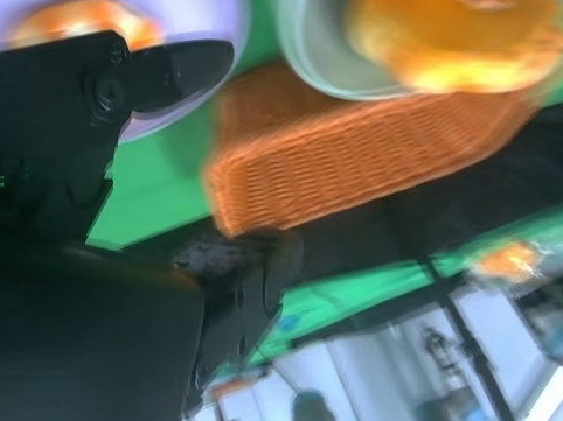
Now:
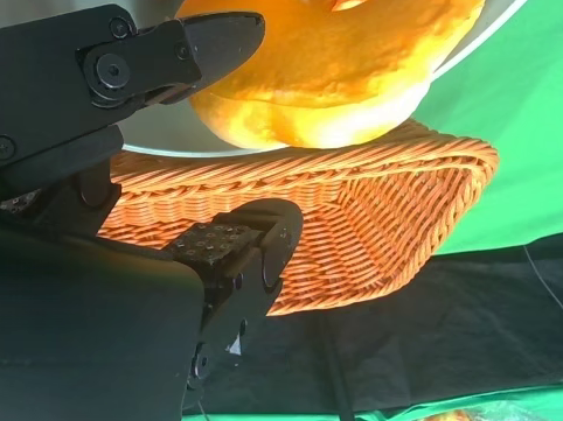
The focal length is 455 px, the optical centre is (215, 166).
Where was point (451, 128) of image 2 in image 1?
hidden
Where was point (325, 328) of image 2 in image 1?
[395, 196]
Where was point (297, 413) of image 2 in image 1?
[385, 267]
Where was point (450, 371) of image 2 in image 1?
[507, 210]
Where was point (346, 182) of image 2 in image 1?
hidden
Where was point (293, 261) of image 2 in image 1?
[408, 147]
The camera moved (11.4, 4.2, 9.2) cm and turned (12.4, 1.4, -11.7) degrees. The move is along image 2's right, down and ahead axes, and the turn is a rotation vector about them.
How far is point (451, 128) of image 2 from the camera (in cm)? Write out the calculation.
In image 1: hidden, so can't triangulate
Depth by eye ≈ 34.5 cm
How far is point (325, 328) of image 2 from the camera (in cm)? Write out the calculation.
In image 1: (395, 196)
Lens distortion: small
With the camera's turn undone = (395, 196) rotated by (-12.4, -1.4, 11.7) degrees = (370, 333)
Parallax in x = 370 - 325 = 45 px
Pixels from centre = 370 - 215 = 155 px
Depth = (focal length · move right - pixels from centre · move ahead) / parallax = (455 · 11.4 - 155 · 9.2) / 45 = (5187 - 1426) / 45 = 3761 / 45 = 83.6 cm
